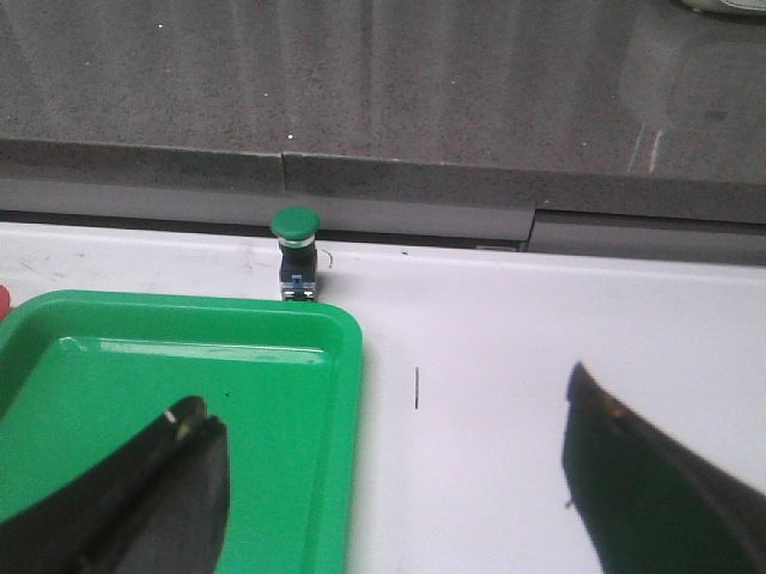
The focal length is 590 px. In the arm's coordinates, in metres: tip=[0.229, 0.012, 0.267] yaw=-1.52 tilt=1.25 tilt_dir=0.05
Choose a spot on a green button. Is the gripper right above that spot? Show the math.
Green button: at (293, 224)
Going straight down, the gripper lands: below the image
Error right in the image ≈ -0.072 m
Error up in the image ≈ 0.307 m
Image right, in the arm's axes = (cos(yaw), sin(yaw)) = (cos(-1.52), sin(-1.52)) = (0.051, -0.999)
Image up, in the arm's axes = (-sin(yaw), cos(yaw)) = (0.999, 0.051)
Move = error right · image right + error up · image up = -0.072 · (0.051, -0.999) + 0.307 · (0.999, 0.051) = (0.303, 0.088) m
New position = tip + move = (0.229, 0.012) + (0.303, 0.088) = (0.532, 0.100) m
Distance to move = √(0.303² + 0.088²) = 0.316 m
Lined up (within 0.02 m)? 0.316 ≥ 0.02, so no
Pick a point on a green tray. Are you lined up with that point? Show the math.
Green tray: at (93, 364)
Going straight down, the gripper lands: below the image
Error right in the image ≈ -0.217 m
Error up in the image ≈ 0.228 m
Image right, in the arm's axes = (cos(yaw), sin(yaw)) = (cos(-1.52), sin(-1.52)) = (0.051, -0.999)
Image up, in the arm's axes = (-sin(yaw), cos(yaw)) = (0.999, 0.051)
Move = error right · image right + error up · image up = -0.217 · (0.051, -0.999) + 0.228 · (0.999, 0.051) = (0.217, 0.228) m
New position = tip + move = (0.229, 0.012) + (0.217, 0.228) = (0.446, 0.240) m
Distance to move = √(0.217² + 0.228²) = 0.315 m
Lined up (within 0.02 m)? 0.315 ≥ 0.02, so no
